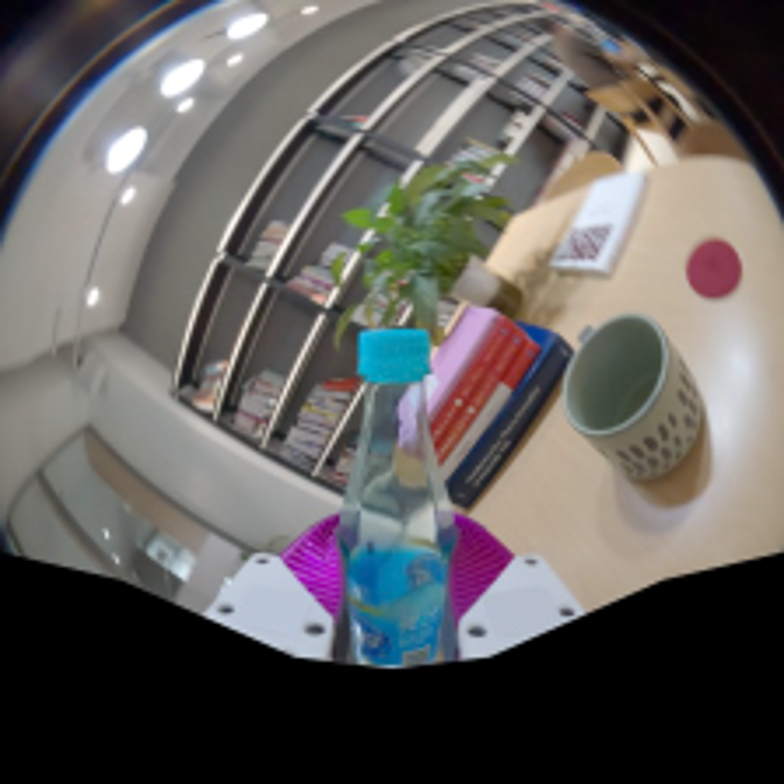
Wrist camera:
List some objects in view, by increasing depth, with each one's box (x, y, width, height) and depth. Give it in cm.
1. red book: [434, 318, 91, 144], 33.6 cm
2. red book: [438, 322, 101, 140], 33.9 cm
3. red book: [430, 318, 78, 130], 36.6 cm
4. dark blue book: [448, 322, 126, 186], 37.0 cm
5. green potted plant: [336, 154, 186, 192], 41.8 cm

